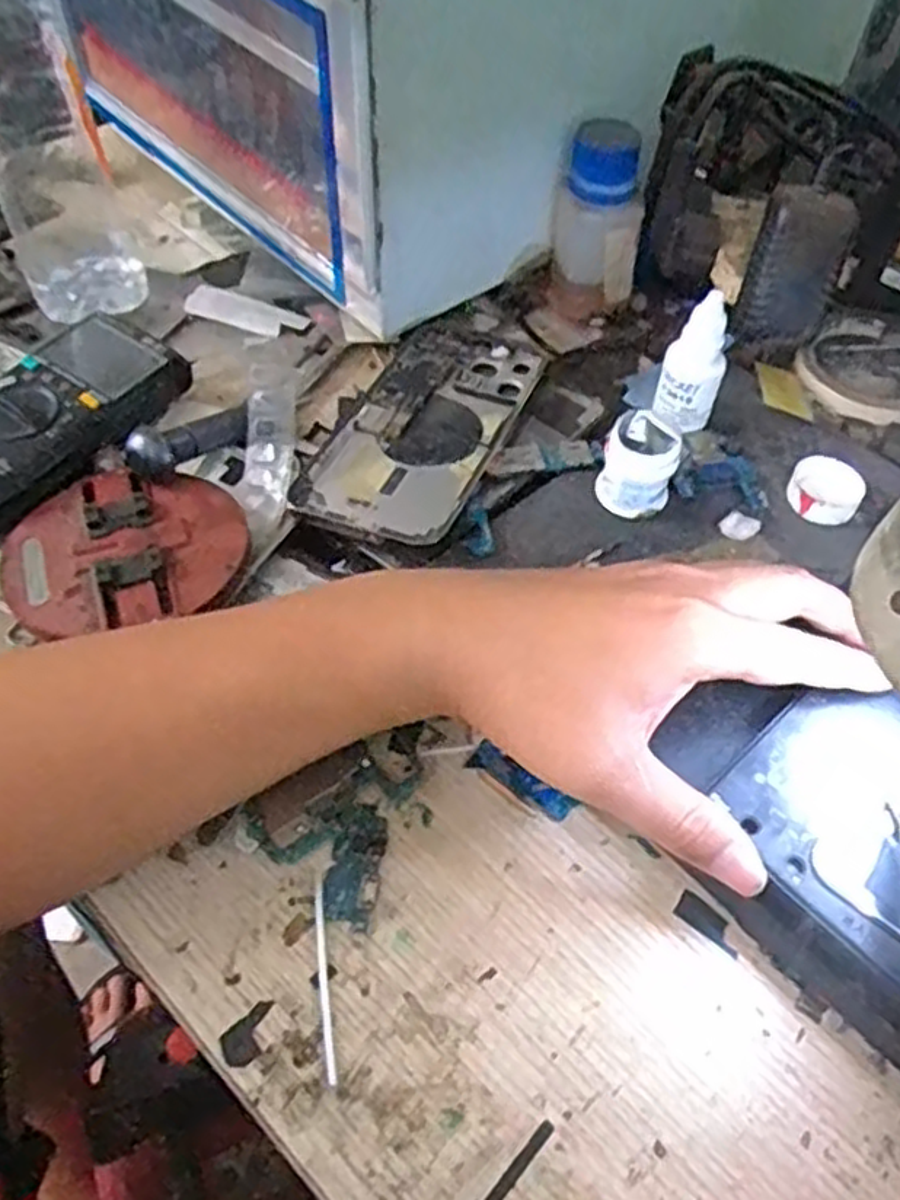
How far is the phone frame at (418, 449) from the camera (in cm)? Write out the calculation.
Endpoints: (480, 337), (359, 537)
Actual span ≈ 11.8 cm
Span in the image = sqrt((480 - 359)^2 + (537 - 337)^2) = 234 px
Focal length ≈ 910 px
Distance from the camera = focal length * actual span / span in the image = 910 * 11.8 / 234 = 45.9 cm
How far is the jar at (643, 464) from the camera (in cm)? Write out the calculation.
Endpoints: (649, 410), (614, 515)
Actual span ≈ 5.1 cm
Span in the image = sqrt((649 - 614)^2 + (515 - 410)^2) = 111 px
Distance from the camera = focal length * actual span / span in the image = 910 * 5.1 / 111 = 41.8 cm
